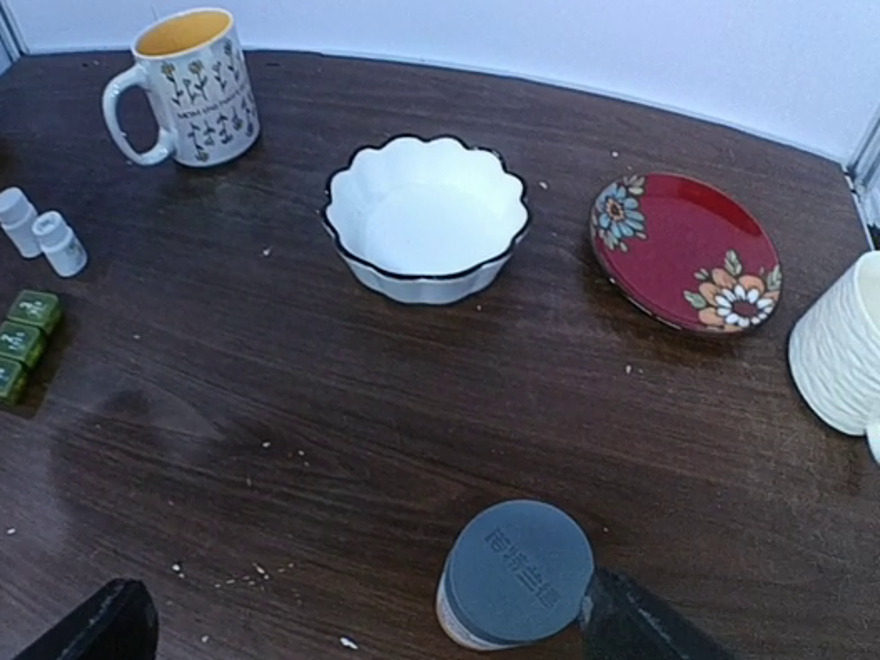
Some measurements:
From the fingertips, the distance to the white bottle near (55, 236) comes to 397 millimetres.
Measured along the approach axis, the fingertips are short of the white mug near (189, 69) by 374 millimetres.
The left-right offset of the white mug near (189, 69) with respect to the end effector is 133 millimetres left.
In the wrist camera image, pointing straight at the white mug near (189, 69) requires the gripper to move up.
